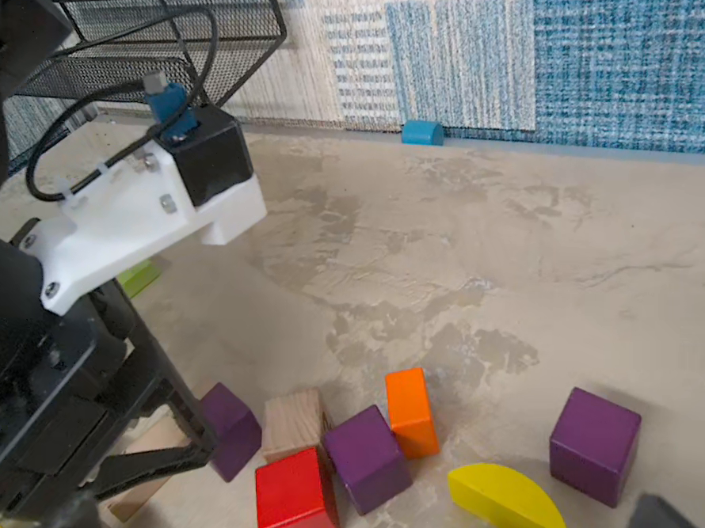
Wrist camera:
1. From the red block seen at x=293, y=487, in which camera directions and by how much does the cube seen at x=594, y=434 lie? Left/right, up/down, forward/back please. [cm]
Right by 13.0cm, up by 2.7cm and back by 1.5cm
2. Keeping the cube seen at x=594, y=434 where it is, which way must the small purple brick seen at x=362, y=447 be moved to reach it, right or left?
Right
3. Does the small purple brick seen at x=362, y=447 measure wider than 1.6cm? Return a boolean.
True
